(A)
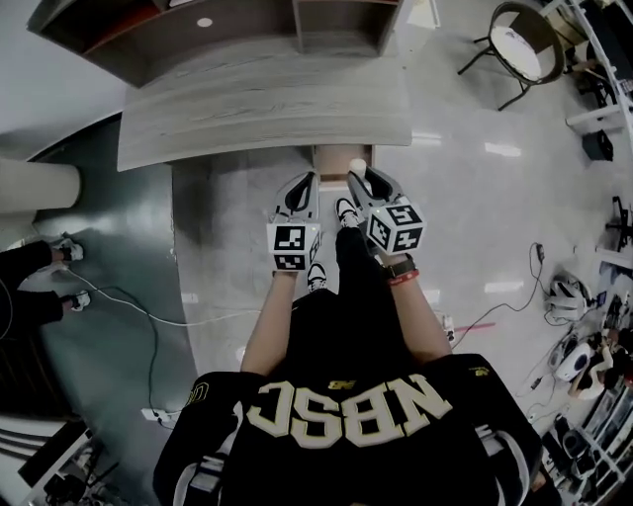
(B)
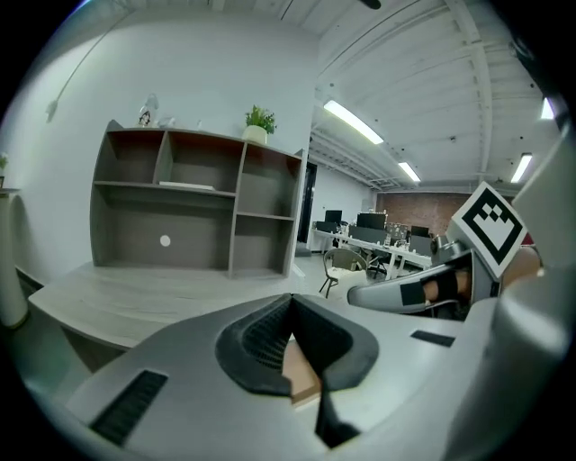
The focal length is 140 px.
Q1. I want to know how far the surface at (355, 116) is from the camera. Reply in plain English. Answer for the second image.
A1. From the lens, the surface at (355, 116) is about 1346 millimetres away.

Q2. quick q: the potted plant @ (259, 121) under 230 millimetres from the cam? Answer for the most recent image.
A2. No

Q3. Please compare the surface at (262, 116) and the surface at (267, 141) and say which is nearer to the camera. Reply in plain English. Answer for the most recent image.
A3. In the depth comparison of the surface at (262, 116) and the surface at (267, 141), the closer one is the surface at (262, 116).

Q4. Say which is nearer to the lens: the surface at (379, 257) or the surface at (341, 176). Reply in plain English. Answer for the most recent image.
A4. Looking at the surface at (379, 257) and the surface at (341, 176), the camera sits closer to the surface at (379, 257).

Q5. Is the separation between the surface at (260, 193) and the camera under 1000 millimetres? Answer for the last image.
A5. Yes

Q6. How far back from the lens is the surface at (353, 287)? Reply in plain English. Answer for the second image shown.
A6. The photo places the surface at (353, 287) at a depth of 133 millimetres.

